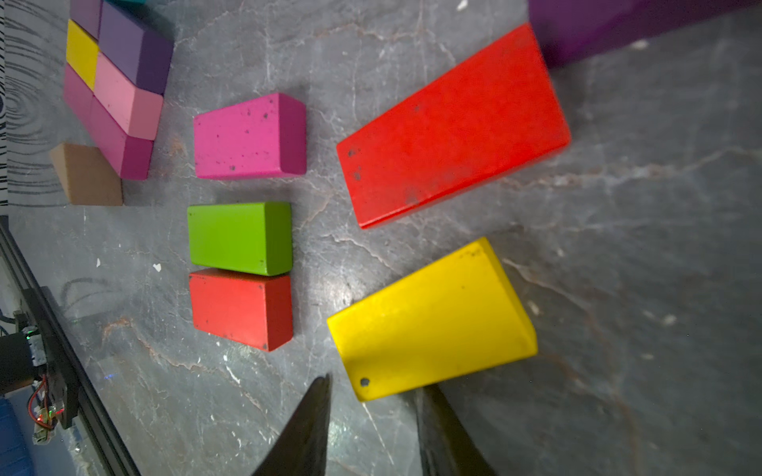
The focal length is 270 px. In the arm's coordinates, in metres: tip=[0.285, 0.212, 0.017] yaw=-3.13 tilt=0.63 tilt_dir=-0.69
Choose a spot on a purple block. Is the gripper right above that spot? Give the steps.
Purple block: pixel (136, 48)
Where the gripper would land: (374, 389)
Error right in the image: about -0.154 m
Error up in the image: about 0.146 m
Image right, in the arm's axes = (cos(yaw), sin(yaw)) = (cos(-3.13), sin(-3.13)) = (-1.000, -0.012)
Image up, in the arm's axes = (-sin(yaw), cos(yaw)) = (0.012, -1.000)
Move = error right * image right + error up * image up = -0.154 * (-1.000, -0.012) + 0.146 * (0.012, -1.000) = (0.156, -0.144) m
Goal = tip + move = (0.285, 0.212) + (0.156, -0.144) = (0.441, 0.068) m
Length of the move = sqrt(0.156^2 + (-0.144)^2) = 0.212 m
Lined up (within 0.02 m)? 0.212 >= 0.02, so no
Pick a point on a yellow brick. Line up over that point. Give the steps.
Yellow brick: pixel (445, 324)
Where the gripper would land: (374, 389)
Error right in the image: about 0.025 m
Error up in the image: about 0.029 m
Image right, in the arm's axes = (cos(yaw), sin(yaw)) = (cos(-3.13), sin(-3.13)) = (-1.000, -0.012)
Image up, in the arm's axes = (-sin(yaw), cos(yaw)) = (0.012, -1.000)
Move = error right * image right + error up * image up = 0.025 * (-1.000, -0.012) + 0.029 * (0.012, -1.000) = (-0.025, -0.029) m
Goal = tip + move = (0.285, 0.212) + (-0.025, -0.029) = (0.260, 0.183) m
Length of the move = sqrt((-0.025)^2 + (-0.029)^2) = 0.038 m
Lined up before moving (within 0.02 m)? 0.038 >= 0.02, so no
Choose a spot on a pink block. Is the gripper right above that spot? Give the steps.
Pink block: pixel (250, 137)
Where the gripper would land: (374, 389)
Error right in the image: about -0.056 m
Error up in the image: about 0.088 m
Image right, in the arm's axes = (cos(yaw), sin(yaw)) = (cos(-3.13), sin(-3.13)) = (-1.000, -0.012)
Image up, in the arm's axes = (-sin(yaw), cos(yaw)) = (0.012, -1.000)
Move = error right * image right + error up * image up = -0.056 * (-1.000, -0.012) + 0.088 * (0.012, -1.000) = (0.057, -0.087) m
Goal = tip + move = (0.285, 0.212) + (0.057, -0.087) = (0.342, 0.125) m
Length of the move = sqrt(0.057^2 + (-0.087)^2) = 0.104 m
Lined up (within 0.02 m)? 0.104 >= 0.02, so no
